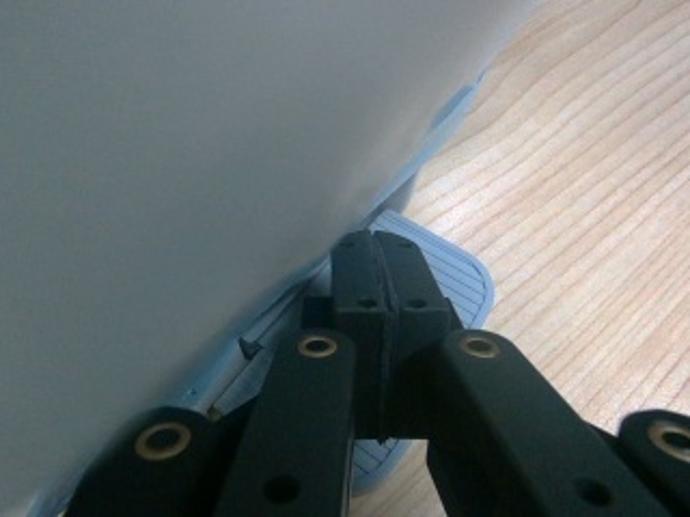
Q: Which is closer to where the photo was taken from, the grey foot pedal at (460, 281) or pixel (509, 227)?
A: the grey foot pedal at (460, 281)
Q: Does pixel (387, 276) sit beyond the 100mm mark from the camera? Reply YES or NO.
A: NO
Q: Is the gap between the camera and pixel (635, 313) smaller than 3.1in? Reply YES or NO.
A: NO
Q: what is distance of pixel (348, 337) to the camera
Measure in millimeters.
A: 76mm
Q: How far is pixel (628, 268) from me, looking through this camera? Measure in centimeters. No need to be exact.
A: 13cm
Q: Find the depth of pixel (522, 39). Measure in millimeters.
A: 201mm
